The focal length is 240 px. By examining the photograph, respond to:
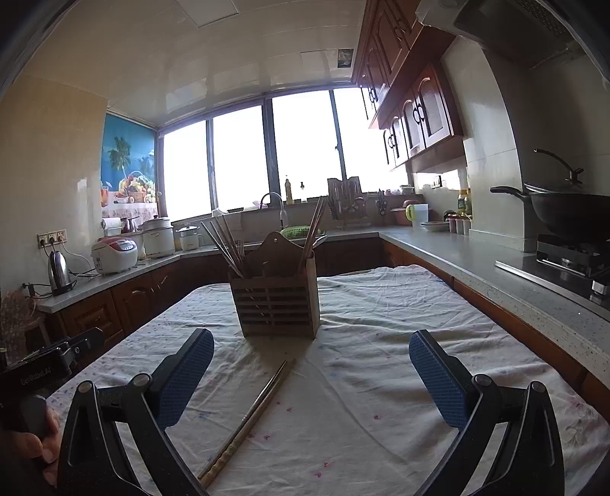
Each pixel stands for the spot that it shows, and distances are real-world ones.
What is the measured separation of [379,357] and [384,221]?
161.7cm

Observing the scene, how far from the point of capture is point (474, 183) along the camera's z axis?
0.758m

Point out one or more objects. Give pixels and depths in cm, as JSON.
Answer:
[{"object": "utensil holder", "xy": [276, 301], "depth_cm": 39.3}]

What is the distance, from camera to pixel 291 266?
17.04 inches

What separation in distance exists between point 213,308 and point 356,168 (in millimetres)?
1913

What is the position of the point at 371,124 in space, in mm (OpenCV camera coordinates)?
(525, -1171, 1717)

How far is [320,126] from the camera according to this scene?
2000 millimetres

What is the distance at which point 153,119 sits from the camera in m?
1.792

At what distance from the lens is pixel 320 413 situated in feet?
0.727

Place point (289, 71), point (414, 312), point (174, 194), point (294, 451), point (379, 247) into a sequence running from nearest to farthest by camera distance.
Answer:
point (294, 451), point (414, 312), point (379, 247), point (289, 71), point (174, 194)

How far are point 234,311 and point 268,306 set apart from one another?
19.7cm

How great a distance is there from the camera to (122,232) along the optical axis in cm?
150.6

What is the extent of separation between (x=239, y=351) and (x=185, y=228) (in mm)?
1709

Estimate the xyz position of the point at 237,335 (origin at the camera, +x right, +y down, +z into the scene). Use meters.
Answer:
(-0.140, 0.143, 0.426)

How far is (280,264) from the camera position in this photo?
42.9 centimetres

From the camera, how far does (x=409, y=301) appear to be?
0.477m

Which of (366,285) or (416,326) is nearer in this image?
(416,326)

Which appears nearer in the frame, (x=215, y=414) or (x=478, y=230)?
(x=215, y=414)
